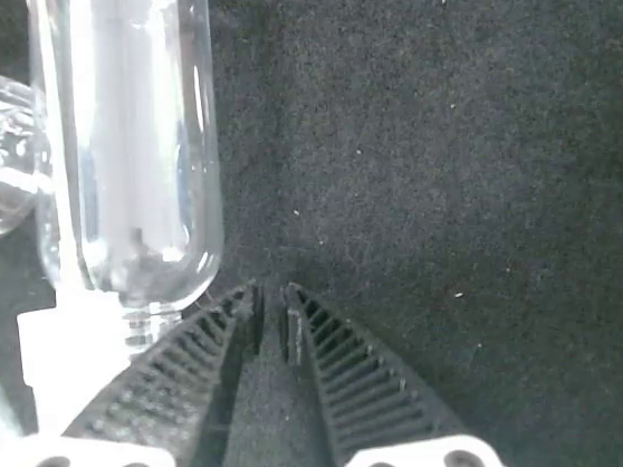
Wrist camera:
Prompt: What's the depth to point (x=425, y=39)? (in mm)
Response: Approximately 151 mm.

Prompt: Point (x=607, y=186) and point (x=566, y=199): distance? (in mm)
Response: Approximately 12 mm.

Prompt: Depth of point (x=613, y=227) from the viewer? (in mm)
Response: Approximately 148 mm.

